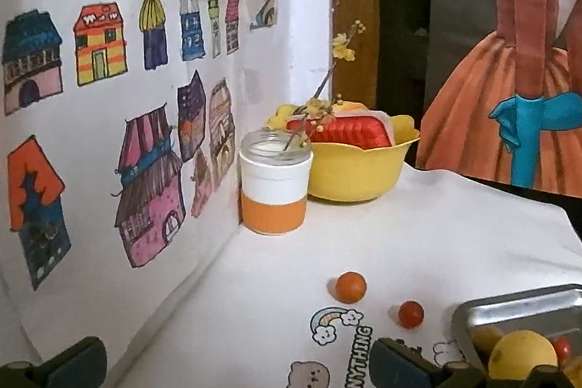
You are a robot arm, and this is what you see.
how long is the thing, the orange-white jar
0.124 meters
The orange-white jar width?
0.076 meters
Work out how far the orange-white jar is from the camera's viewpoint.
0.440 meters
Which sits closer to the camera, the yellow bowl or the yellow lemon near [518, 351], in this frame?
the yellow lemon
